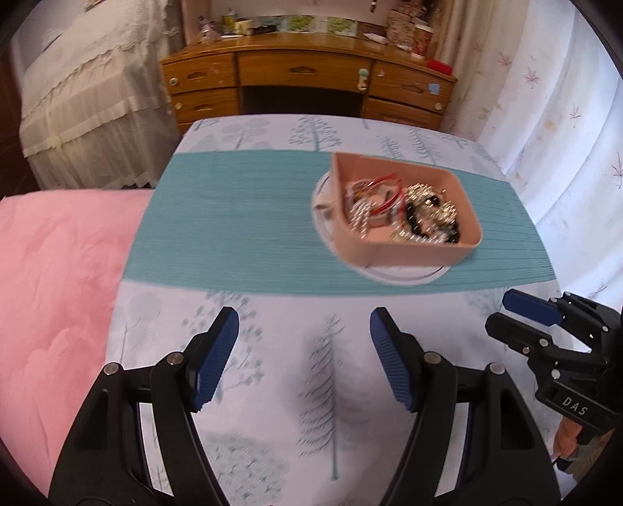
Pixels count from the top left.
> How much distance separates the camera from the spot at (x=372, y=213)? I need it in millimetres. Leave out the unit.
255
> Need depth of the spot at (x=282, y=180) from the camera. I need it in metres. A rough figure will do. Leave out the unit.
0.31
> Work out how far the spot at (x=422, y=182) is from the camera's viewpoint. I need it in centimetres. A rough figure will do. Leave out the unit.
30
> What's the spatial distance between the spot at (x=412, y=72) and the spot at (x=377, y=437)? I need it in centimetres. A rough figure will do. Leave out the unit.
100
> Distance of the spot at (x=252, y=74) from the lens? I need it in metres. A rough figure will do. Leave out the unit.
0.72
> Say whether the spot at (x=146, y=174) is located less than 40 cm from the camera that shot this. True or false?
false
